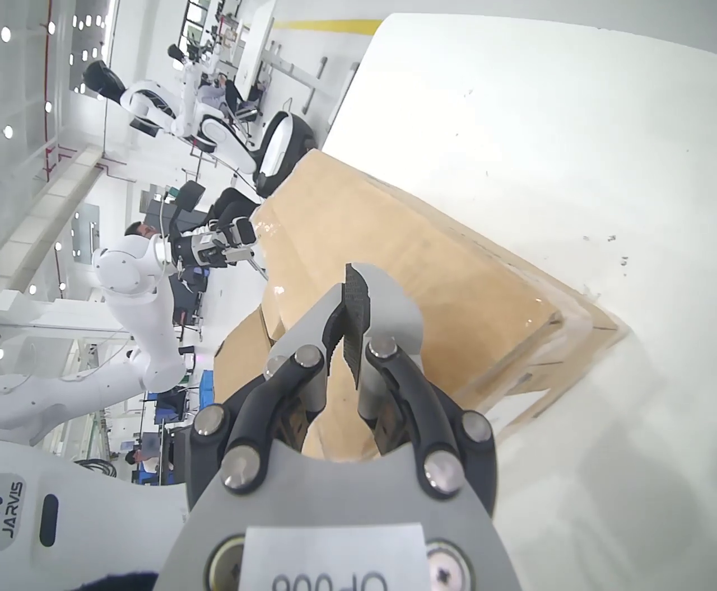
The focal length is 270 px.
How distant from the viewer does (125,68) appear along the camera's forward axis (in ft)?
15.36

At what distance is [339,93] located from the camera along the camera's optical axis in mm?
1881

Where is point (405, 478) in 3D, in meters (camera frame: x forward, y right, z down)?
(0.056, 0.012, 0.042)

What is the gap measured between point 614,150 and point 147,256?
0.64 meters

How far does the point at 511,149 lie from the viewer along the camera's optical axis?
26.9 cm

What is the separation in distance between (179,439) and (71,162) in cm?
600.5

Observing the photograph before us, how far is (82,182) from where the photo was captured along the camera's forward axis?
5117 millimetres

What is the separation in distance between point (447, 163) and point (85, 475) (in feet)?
2.38

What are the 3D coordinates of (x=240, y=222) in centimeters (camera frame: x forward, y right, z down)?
(54.7, -22.5, -12.6)

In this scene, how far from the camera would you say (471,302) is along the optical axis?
120 mm

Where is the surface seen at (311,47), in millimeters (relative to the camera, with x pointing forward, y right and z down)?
(2479, -369, -2272)

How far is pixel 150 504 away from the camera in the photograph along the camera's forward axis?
0.45 metres

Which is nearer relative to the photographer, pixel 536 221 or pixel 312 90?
pixel 536 221

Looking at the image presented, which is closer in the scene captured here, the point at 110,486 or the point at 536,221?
the point at 536,221

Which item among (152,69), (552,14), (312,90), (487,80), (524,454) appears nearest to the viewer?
(524,454)

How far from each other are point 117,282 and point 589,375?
651 millimetres

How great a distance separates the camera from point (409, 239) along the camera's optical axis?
15.8 cm

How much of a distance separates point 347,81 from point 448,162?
1938mm

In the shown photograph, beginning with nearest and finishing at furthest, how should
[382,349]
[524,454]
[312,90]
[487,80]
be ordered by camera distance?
[382,349], [524,454], [487,80], [312,90]

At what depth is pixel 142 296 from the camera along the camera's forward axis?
18.94 inches

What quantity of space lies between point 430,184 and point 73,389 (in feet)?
2.46

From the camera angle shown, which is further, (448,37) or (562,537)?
(448,37)

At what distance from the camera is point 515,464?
23.3 cm
